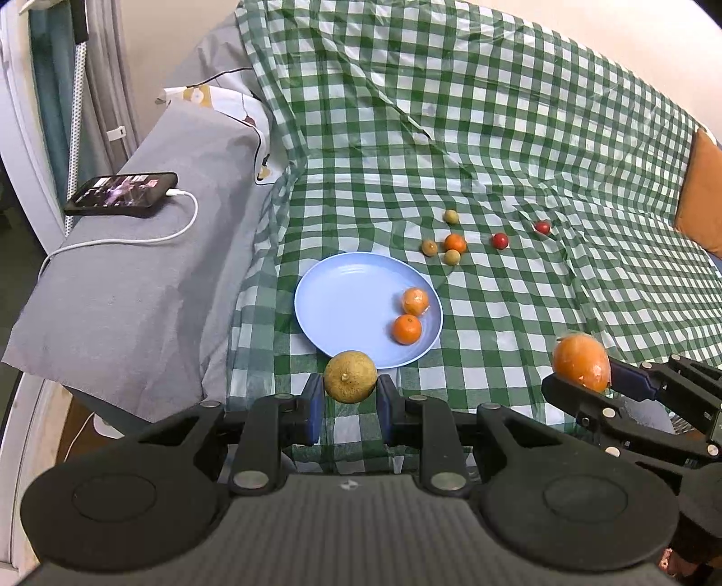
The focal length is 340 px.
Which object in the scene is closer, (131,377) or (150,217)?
(131,377)

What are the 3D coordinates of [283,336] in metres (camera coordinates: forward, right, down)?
(0.416, -0.085, 0.045)

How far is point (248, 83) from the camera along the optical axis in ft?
1.91

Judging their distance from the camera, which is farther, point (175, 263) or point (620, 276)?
point (620, 276)

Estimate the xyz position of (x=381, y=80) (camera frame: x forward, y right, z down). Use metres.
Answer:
(0.620, 0.066, -0.480)

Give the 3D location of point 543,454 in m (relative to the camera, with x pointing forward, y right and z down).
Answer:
(0.062, 0.044, 0.035)

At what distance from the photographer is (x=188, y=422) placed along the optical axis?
0.08 m

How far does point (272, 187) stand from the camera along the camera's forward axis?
579mm

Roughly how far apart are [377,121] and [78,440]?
1138 mm

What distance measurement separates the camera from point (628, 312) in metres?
0.51

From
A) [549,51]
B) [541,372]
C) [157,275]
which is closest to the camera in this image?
[157,275]

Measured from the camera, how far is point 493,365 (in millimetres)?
421

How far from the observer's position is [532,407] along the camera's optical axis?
1.252ft

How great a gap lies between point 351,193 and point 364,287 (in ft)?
0.84

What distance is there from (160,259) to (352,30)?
0.62 meters

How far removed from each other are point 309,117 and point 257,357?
0.54 meters

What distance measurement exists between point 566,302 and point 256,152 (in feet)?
2.10

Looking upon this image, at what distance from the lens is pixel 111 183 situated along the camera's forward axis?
0.34m

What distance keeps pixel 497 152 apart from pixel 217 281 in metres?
0.71

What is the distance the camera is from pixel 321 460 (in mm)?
349

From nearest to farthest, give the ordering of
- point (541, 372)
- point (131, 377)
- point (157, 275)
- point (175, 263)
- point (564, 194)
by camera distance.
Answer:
point (131, 377) < point (157, 275) < point (175, 263) < point (541, 372) < point (564, 194)

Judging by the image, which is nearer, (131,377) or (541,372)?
(131,377)

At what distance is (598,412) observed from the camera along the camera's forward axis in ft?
0.41
